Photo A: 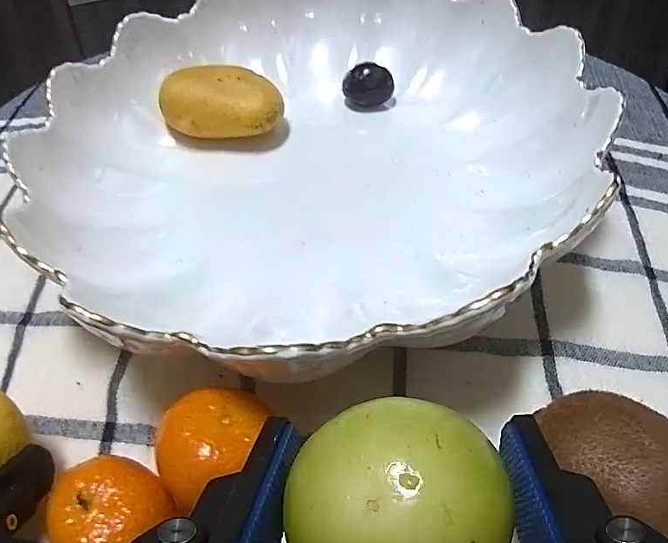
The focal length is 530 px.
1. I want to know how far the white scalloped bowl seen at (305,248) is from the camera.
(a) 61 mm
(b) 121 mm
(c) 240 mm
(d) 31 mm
(c)
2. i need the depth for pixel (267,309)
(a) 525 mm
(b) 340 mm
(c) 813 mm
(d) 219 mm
(d)
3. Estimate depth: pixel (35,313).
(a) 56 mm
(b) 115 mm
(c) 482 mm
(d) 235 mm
(d)
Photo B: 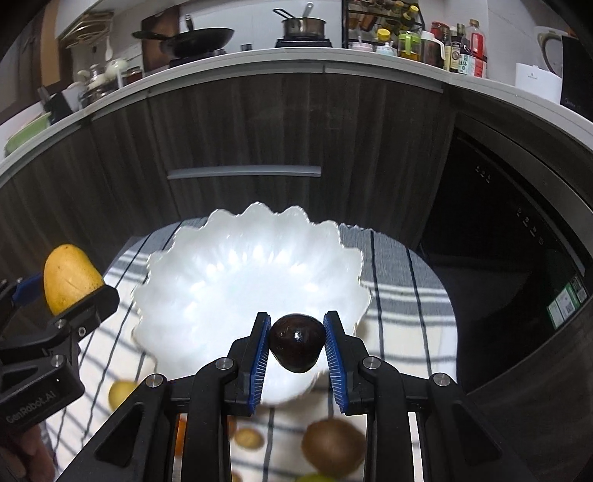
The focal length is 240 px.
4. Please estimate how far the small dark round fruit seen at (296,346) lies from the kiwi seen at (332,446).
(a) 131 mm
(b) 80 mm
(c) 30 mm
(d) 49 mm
(a)
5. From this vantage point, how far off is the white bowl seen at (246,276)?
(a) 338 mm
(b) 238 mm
(a)
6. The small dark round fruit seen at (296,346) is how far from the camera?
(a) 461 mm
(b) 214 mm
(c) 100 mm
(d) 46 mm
(c)
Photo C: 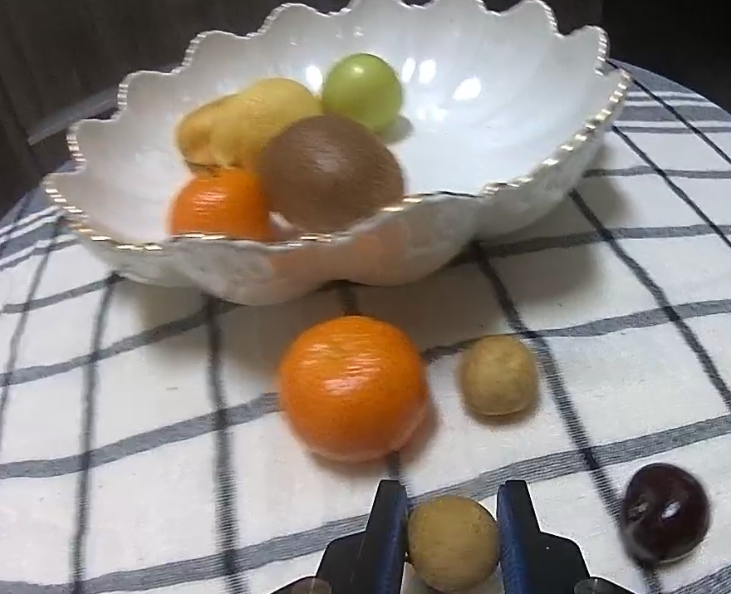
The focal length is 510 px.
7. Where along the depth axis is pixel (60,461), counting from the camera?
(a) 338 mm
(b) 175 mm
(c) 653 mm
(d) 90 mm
(b)
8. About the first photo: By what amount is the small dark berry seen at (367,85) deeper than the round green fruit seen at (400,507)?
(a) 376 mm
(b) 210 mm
(b)
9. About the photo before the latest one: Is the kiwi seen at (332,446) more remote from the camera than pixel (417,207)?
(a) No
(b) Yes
(a)
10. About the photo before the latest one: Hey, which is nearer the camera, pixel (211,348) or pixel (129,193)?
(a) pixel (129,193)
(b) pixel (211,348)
(b)
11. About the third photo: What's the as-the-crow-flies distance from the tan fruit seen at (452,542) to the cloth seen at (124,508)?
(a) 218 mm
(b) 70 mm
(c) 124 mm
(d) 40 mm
(c)
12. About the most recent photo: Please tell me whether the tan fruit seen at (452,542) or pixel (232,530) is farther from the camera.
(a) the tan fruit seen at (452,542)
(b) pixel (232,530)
(b)
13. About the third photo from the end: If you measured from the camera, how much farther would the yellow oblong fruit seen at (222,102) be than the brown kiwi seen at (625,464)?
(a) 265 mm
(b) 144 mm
(b)
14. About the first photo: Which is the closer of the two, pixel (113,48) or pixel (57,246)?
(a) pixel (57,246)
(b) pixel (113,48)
(a)
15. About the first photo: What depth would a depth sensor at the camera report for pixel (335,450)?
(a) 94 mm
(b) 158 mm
(a)
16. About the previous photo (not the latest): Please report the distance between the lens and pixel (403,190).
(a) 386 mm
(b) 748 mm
(b)
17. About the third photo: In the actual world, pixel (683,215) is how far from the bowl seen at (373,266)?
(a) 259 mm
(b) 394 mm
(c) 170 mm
(c)
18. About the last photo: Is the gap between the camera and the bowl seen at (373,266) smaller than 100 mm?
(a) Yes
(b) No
(b)
